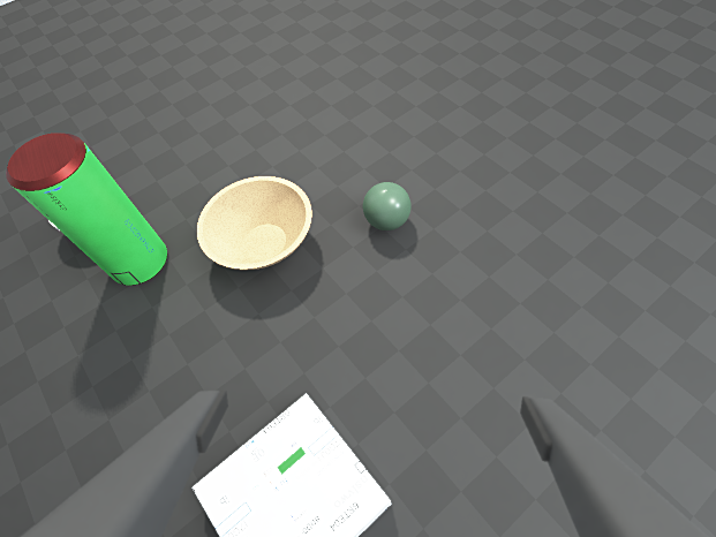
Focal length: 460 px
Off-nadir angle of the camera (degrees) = 32
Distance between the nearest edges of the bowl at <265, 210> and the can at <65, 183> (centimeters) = 4.0
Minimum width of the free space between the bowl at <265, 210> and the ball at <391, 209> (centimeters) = 4.6
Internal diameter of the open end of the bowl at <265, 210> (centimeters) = 8.9
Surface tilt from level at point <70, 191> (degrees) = 90
